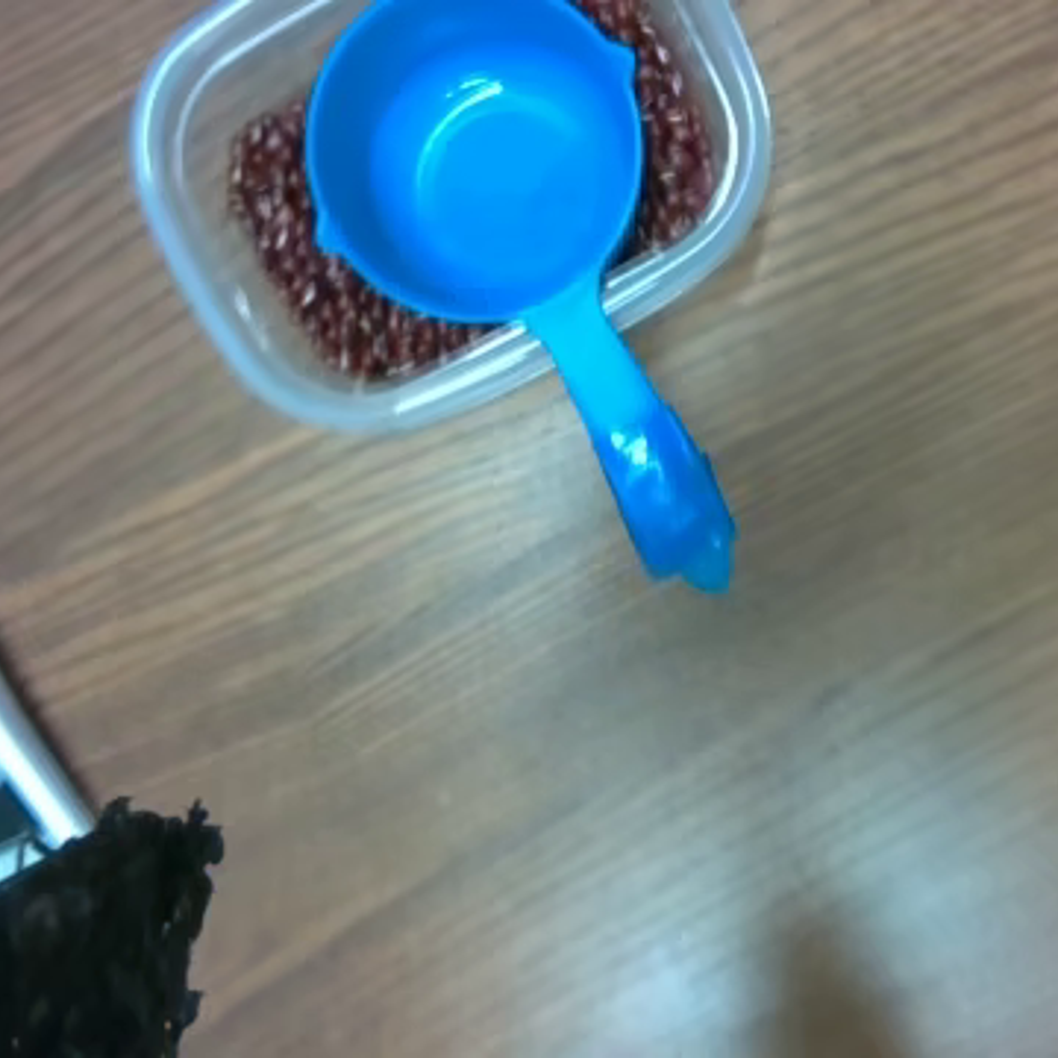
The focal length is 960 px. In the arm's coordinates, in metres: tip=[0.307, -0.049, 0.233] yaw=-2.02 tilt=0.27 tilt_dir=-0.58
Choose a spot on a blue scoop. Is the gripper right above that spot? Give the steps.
Blue scoop: pixel (477, 127)
Going straight down, the gripper lands at: (654, 565)
Gap right in the picture: about -0.053 m
Gap up in the picture: about 0.121 m
Picture right, in the arm's axes = (cos(yaw), sin(yaw)) = (cos(-2.02), sin(-2.02)) = (-0.434, -0.901)
Picture up, in the arm's axes = (-sin(yaw), cos(yaw)) = (0.901, -0.434)
Move = gap right * picture right + gap up * picture up = -0.053 * (-0.434, -0.901) + 0.121 * (0.901, -0.434) = (0.132, -0.005) m
New position = tip + move = (0.307, -0.049) + (0.132, -0.005) = (0.439, -0.054) m
Distance to move = sqrt(0.132^2 + (-0.005)^2) = 0.132 m
Lined up (within 0.02 m)? 0.132 >= 0.02, so no
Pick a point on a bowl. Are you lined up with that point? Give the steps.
Bowl: pixel (242, 60)
Going straight down, the gripper lands at: (654, 565)
Gap right in the picture: about -0.109 m
Gap up in the picture: about 0.130 m
Picture right, in the arm's axes = (cos(yaw), sin(yaw)) = (cos(-2.02), sin(-2.02)) = (-0.434, -0.901)
Picture up, in the arm's axes = (-sin(yaw), cos(yaw)) = (0.901, -0.434)
Move = gap right * picture right + gap up * picture up = -0.109 * (-0.434, -0.901) + 0.130 * (0.901, -0.434) = (0.164, 0.042) m
New position = tip + move = (0.307, -0.049) + (0.164, 0.042) = (0.471, -0.007) m
Distance to move = sqrt(0.164^2 + 0.042^2) = 0.169 m
Lined up (within 0.02 m)? 0.169 >= 0.02, so no
